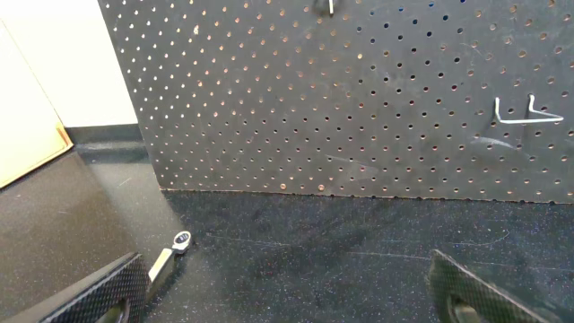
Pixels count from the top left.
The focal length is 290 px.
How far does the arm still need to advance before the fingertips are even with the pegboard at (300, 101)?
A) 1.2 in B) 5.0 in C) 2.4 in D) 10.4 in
D) 10.4 in
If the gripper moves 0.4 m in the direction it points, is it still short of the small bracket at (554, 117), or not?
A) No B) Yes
A) No
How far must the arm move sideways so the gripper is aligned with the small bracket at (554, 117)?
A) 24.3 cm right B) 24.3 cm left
A) 24.3 cm right
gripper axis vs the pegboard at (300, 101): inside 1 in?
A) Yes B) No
A) Yes
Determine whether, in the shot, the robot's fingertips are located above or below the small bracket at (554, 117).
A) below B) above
A) below
